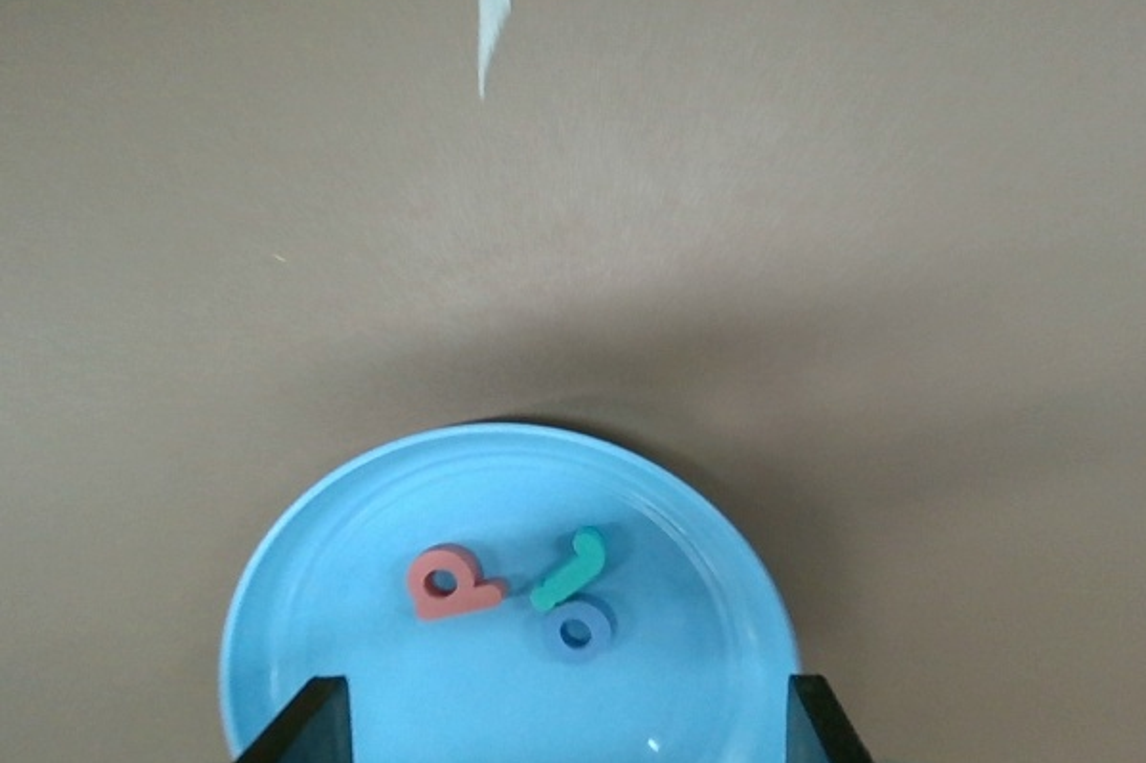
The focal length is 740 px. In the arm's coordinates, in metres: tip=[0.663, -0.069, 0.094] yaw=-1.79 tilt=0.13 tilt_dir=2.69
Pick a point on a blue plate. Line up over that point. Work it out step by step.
Blue plate: pixel (507, 752)
Going straight down, the gripper lands at: (594, 543)
Gap right in the picture ≈ -0.034 m
Gap up in the picture ≈ -0.083 m
Picture right, in the arm's axes = (cos(yaw), sin(yaw)) = (cos(-1.79), sin(-1.79)) = (-0.217, -0.976)
Picture up, in the arm's axes = (-sin(yaw), cos(yaw)) = (0.976, -0.217)
Move = gap right * picture right + gap up * picture up = -0.034 * (-0.217, -0.976) + (-0.083) * (0.976, -0.217) = (-0.074, 0.051) m
Target = tip + move = (0.663, -0.069) + (-0.074, 0.051) = (0.589, -0.018) m
Distance to move = sqrt((-0.074)^2 + 0.051^2) = 0.090 m
Lined up already (within 0.02 m)? 0.090 >= 0.02, so no
